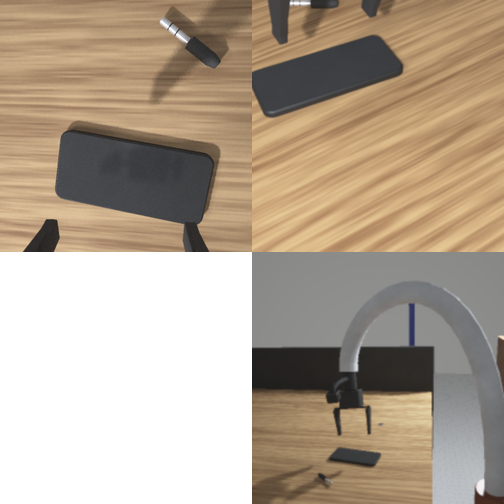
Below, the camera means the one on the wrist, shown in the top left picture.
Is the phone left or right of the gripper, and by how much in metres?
right by 0.007
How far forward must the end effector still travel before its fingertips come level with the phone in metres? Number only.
0.060
